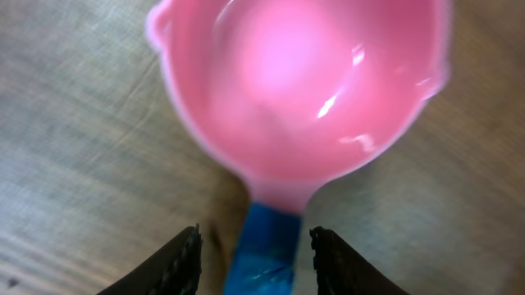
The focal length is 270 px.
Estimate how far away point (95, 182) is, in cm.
9.8
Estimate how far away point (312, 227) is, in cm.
11.7
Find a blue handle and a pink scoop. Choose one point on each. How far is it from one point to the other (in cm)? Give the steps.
Blue handle: pixel (261, 270), depth ≈ 8.6 cm
Pink scoop: pixel (303, 78), depth ≈ 10.1 cm
Difference in the image plane ≈ 6.8 cm
Depth difference = 10.1 − 8.6 = 1.5 cm
Straight-line distance = √(difference in the image plane² + depth difference²) = √(6.8² + 1.5²) = 7.0 cm
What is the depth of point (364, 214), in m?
0.121
